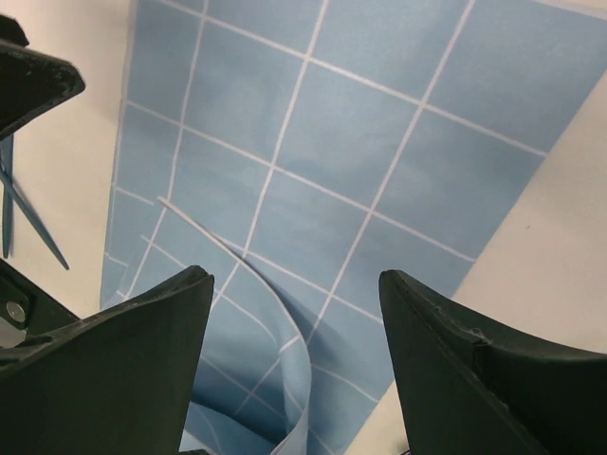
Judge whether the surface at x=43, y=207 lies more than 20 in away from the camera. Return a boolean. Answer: False
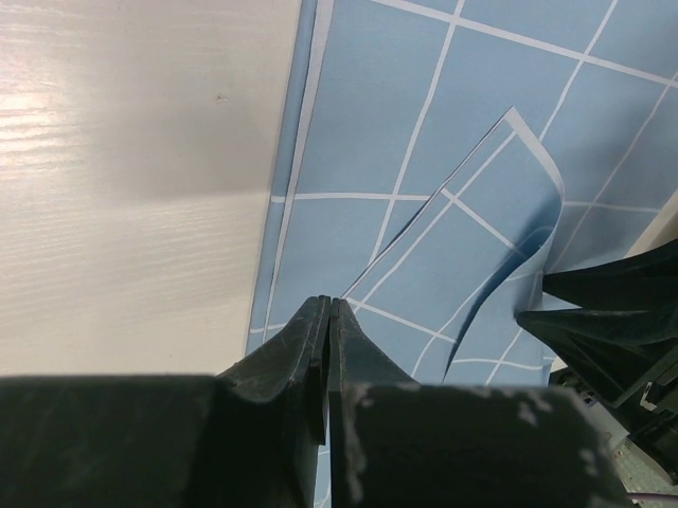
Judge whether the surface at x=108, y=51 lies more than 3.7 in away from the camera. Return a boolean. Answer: True
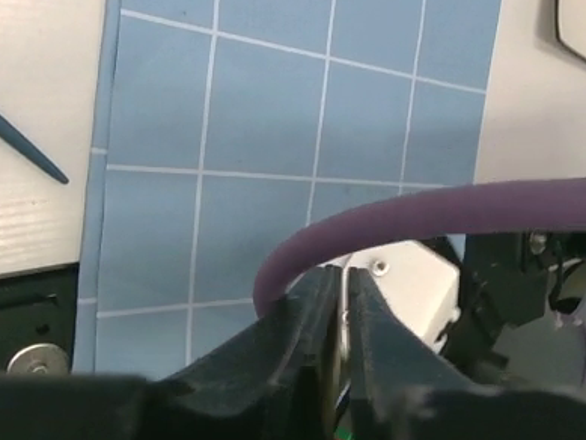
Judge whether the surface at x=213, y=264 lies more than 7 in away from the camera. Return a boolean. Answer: True
